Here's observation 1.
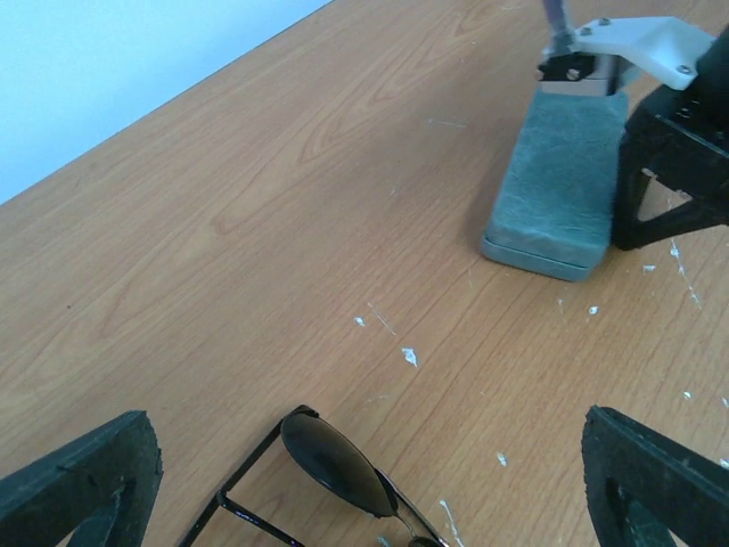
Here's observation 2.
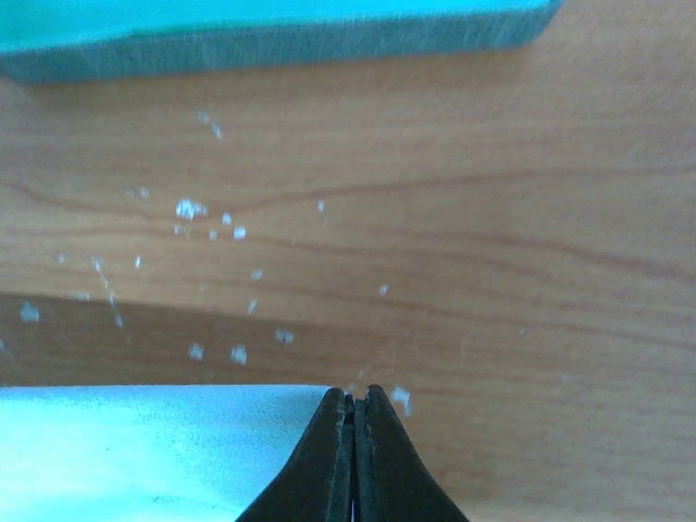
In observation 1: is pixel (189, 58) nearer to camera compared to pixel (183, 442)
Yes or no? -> no
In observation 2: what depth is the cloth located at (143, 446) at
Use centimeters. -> 11.0 centimeters
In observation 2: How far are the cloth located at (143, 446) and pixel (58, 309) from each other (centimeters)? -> 4.8 centimeters
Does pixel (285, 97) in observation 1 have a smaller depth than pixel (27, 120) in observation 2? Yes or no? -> no
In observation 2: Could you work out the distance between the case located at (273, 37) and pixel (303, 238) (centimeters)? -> 5.3 centimeters
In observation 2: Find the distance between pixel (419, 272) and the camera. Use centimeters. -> 11.5 centimeters
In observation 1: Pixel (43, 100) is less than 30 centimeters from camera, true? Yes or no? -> no
